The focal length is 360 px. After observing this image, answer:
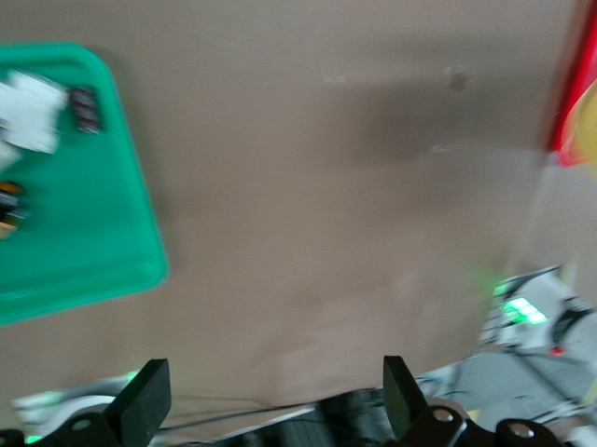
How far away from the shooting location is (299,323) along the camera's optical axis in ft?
2.404

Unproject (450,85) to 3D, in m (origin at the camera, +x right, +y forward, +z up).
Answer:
(0.250, 0.603, 0.240)

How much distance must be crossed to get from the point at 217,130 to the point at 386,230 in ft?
1.216

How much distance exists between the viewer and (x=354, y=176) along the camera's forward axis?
62.0 centimetres

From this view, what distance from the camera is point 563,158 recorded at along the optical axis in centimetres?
76.7

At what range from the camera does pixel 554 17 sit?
615 mm

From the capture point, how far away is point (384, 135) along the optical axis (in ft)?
1.980

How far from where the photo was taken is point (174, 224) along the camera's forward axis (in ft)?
1.796

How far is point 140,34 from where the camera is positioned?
1.398 feet

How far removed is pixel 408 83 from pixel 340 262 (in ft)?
1.100

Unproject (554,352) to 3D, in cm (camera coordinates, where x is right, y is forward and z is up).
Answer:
(62.3, 88.1, -30.8)

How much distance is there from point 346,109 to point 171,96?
10.10 inches

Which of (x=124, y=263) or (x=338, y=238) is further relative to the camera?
(x=338, y=238)

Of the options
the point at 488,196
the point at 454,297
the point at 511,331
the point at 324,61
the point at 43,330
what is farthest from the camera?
the point at 511,331

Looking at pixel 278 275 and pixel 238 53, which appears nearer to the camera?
pixel 238 53

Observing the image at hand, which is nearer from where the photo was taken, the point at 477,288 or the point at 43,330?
the point at 43,330

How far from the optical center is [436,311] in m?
0.873

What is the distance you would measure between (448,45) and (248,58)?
32.4 cm

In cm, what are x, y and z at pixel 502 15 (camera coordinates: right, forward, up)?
(32.5, 57.9, 34.4)

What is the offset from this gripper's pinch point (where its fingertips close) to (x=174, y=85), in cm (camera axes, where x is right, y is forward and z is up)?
(-15.2, 29.8, 24.6)

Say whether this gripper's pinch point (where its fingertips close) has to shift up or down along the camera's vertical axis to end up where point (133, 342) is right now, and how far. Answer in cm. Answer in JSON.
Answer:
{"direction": "down", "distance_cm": 13.5}

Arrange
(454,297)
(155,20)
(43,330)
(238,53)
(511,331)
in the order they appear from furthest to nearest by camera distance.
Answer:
(511,331)
(454,297)
(43,330)
(238,53)
(155,20)

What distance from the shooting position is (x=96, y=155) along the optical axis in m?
0.464

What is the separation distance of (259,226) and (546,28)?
600 millimetres

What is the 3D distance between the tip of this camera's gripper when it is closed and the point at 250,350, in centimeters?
59.1

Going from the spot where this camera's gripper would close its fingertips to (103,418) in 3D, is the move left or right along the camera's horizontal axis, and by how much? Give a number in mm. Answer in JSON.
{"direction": "left", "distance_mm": 49}

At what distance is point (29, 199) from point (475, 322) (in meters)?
0.995
